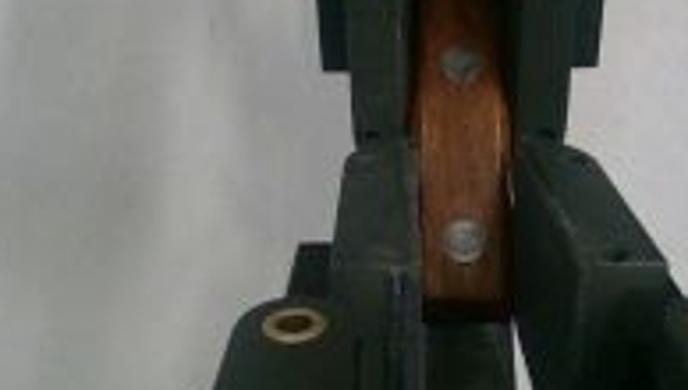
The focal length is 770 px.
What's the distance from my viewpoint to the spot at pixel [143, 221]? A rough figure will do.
16 centimeters.
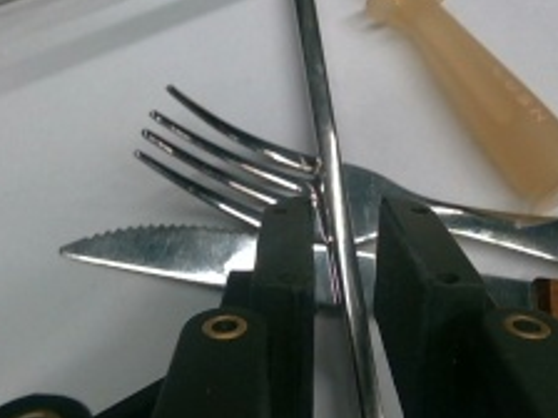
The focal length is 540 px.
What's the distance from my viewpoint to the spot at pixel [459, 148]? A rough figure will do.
15 centimeters.
